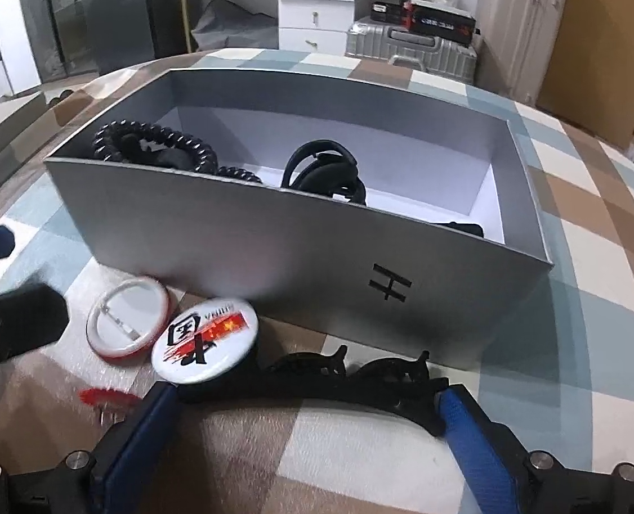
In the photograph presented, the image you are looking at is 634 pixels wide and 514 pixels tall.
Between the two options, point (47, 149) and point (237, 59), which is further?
point (237, 59)

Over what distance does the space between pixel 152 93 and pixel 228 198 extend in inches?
4.52

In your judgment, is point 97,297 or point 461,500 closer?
point 461,500

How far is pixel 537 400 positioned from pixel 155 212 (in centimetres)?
16.3

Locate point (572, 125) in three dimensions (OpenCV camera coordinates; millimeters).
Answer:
(1508, -825, 1539)

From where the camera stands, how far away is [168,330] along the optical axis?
118 millimetres

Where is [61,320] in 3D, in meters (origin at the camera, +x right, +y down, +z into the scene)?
(-0.073, 0.016, 0.079)

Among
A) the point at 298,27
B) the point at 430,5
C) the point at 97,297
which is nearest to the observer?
the point at 97,297

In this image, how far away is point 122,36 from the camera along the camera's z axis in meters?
1.407

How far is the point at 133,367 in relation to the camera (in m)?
0.117

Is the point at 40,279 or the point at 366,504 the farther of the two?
the point at 40,279

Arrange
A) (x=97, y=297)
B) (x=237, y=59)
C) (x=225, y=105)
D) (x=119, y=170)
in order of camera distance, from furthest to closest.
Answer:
1. (x=237, y=59)
2. (x=225, y=105)
3. (x=97, y=297)
4. (x=119, y=170)

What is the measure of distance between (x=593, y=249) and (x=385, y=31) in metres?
1.163

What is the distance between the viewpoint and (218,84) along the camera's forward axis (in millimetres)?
168

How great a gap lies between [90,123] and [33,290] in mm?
91

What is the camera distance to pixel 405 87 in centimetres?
32.1

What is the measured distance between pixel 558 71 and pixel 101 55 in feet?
8.462

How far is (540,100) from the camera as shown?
153.4 cm

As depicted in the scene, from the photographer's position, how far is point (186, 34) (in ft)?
4.888

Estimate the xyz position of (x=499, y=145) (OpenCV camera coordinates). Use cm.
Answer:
(8.6, -5.4, 14.2)

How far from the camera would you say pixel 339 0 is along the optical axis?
1162mm

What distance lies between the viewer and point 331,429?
4.19 inches

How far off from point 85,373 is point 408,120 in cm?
18.1
